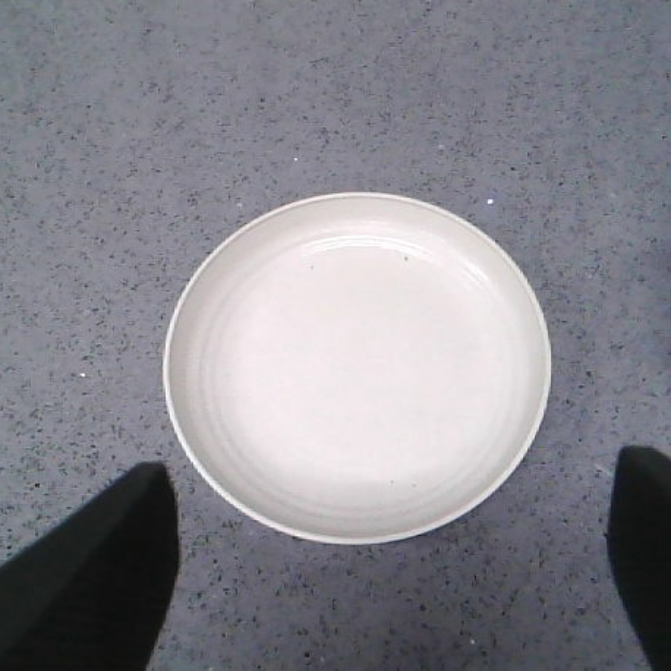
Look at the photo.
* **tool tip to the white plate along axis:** 25.0 centimetres
